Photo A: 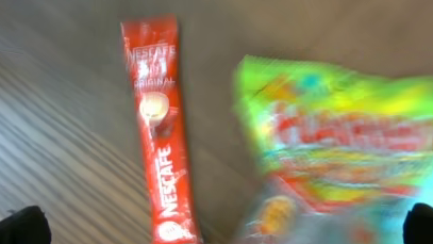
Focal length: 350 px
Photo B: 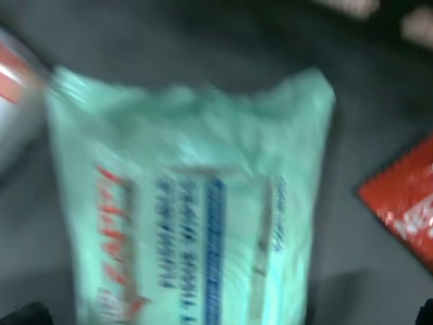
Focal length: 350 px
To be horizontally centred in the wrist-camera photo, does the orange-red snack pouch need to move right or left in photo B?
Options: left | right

left

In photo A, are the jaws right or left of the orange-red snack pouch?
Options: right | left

right

